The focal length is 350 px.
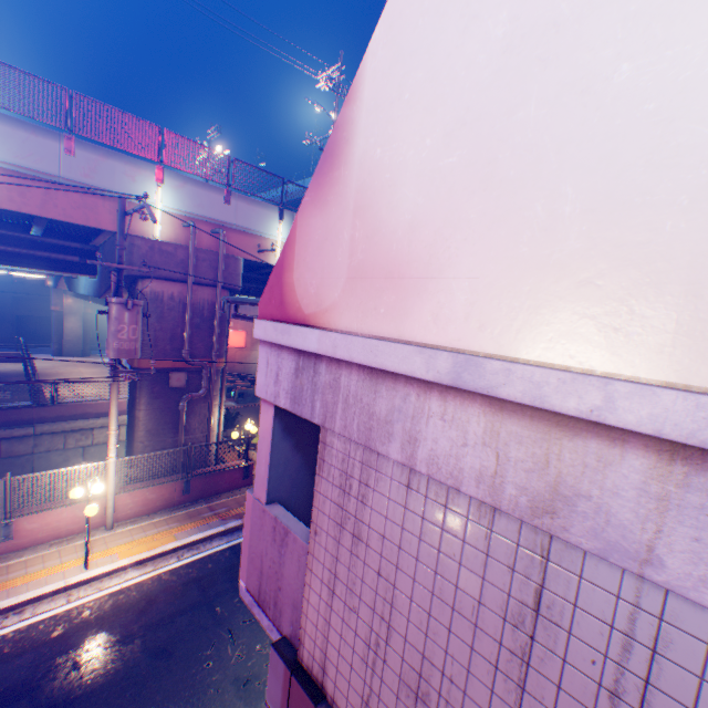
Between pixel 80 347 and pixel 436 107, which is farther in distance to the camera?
pixel 80 347

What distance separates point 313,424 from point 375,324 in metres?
1.83

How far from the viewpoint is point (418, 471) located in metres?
2.19

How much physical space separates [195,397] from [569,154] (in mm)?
14207

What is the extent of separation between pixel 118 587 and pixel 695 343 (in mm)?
12362

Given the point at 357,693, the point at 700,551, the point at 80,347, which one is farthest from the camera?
the point at 80,347

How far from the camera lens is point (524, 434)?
1.74 m

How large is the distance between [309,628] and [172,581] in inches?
349

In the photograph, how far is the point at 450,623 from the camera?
2.05 metres

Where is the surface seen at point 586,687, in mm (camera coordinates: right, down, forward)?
(1032, 1479, 1569)

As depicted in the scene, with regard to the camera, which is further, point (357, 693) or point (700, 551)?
point (357, 693)

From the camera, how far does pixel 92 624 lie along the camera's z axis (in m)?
8.09

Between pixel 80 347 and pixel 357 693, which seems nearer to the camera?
pixel 357 693

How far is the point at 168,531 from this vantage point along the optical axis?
1123cm

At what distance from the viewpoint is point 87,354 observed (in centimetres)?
3662

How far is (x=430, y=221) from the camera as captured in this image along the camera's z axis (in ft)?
7.07

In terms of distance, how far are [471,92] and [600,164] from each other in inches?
34.1

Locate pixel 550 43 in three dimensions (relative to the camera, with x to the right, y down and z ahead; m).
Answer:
(0.93, -1.48, 1.69)

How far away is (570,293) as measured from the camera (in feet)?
5.32

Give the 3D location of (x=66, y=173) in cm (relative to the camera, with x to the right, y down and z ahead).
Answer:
(-880, -554, 1085)

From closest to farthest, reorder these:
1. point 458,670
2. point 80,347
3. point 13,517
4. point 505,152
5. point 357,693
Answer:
1. point 505,152
2. point 458,670
3. point 357,693
4. point 13,517
5. point 80,347

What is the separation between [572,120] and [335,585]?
3.30 metres

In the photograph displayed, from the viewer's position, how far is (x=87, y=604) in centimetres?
859
